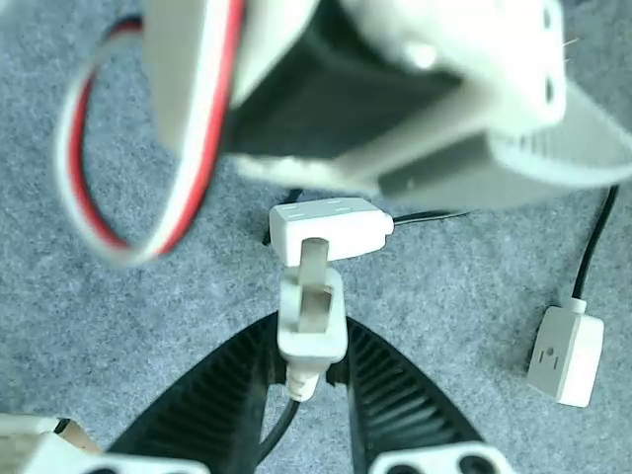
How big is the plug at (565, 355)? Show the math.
True size ~ 5.6 cm
Endpoints: (555, 399), (580, 300)
Size in pixels = sqrt((580 - 555)**2 + (399 - 300)**2) = 102 px
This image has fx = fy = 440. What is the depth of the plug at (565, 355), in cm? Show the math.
Depth = focal length * true size / size in pixels = 440 * 5.6 / 102 = 24.2 cm
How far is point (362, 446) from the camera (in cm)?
8.0
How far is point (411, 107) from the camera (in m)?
0.069
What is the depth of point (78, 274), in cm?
20.8
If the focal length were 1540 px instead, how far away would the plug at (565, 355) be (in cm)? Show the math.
Depth = focal length * true size / size in pixels = 1540 * 5.6 / 102 = 84.5 cm
